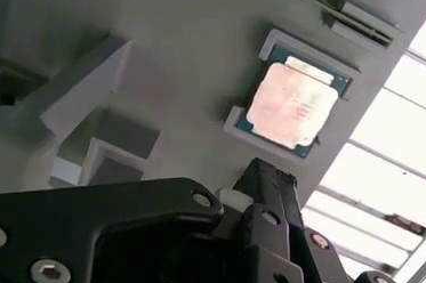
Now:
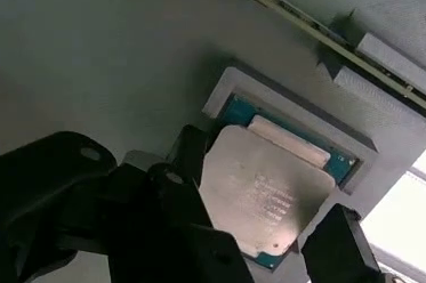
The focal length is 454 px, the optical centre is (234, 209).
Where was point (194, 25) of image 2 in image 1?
[250, 8]
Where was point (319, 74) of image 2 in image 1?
[323, 28]
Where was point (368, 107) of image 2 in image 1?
[354, 48]
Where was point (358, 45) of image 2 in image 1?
[342, 8]
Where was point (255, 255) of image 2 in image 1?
[293, 147]
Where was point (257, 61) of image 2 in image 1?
[287, 25]
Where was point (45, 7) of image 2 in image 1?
[166, 4]
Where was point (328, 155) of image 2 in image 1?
[332, 77]
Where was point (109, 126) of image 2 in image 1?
[201, 73]
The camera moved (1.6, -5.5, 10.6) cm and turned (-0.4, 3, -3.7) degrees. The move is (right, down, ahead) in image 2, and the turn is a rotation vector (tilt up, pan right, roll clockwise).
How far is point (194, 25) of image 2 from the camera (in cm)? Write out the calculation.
Match in image 1: (250, 8)
Lens distortion: small
Without the rotation = (250, 8) rotated by (0.4, -3, 3.7) degrees = (239, 5)
Shift in x = 239 - 194 = 45 px
Pixels from centre = 239 - 234 = 5 px
Depth = (focal length × move right - pixels from centre × move ahead) / shift = (454 × 1.6 - 5 × 10.6) / 45 = (726.4 - 53) / 45 = 673.4 / 45 = 15.0 cm
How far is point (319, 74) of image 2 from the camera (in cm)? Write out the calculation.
Match in image 1: (323, 28)
Lens distortion: small
Without the rotation = (323, 28) rotated by (0.4, -3, 3.7) degrees = (310, 31)
Shift in y = 31 - 74 = -43 px
Pixels from centre = 31 - 209 = -178 px
Depth = (focal length × move down - pixels from centre × move ahead) / shift = (454 × (-5.5) - (-178) × 10.6) / (-43) = (-2497 - (-1886.8)) / (-43) = -610.2 / (-43) = 14.2 cm
